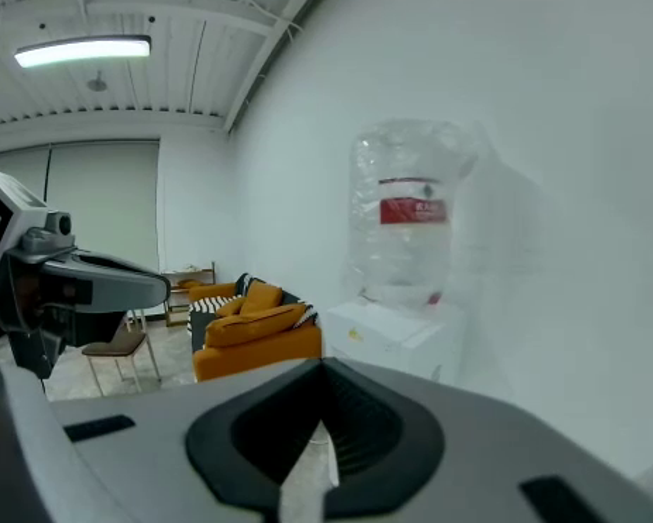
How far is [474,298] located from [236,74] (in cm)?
297.7

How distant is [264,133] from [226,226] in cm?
154.1

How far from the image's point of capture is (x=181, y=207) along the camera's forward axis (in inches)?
98.98

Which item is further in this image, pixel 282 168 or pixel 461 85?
pixel 282 168

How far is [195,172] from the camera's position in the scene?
8.507 feet

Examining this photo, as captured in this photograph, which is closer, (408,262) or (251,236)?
(408,262)

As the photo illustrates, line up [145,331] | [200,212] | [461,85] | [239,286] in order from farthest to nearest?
[200,212] → [239,286] → [145,331] → [461,85]

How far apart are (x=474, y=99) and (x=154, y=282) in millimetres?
787

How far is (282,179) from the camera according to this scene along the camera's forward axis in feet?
4.747

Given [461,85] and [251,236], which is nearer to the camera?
[461,85]

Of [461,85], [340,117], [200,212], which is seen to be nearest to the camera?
[461,85]

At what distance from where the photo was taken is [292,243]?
4.532ft

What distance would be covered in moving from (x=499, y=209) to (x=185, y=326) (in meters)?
2.993

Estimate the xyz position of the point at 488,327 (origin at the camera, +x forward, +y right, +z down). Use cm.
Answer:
(48.8, 43.8, 18.2)

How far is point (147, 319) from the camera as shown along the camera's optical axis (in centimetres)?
231.9

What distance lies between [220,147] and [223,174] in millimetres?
449

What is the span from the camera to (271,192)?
1632mm

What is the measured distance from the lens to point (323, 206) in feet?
3.509

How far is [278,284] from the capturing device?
1.624 metres

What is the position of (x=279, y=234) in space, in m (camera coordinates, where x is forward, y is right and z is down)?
(1.536, -0.341, -0.197)

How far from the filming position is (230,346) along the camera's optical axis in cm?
91.2

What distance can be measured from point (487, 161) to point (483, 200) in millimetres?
107

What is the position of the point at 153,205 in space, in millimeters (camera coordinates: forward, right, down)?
(2379, -2373, -757)
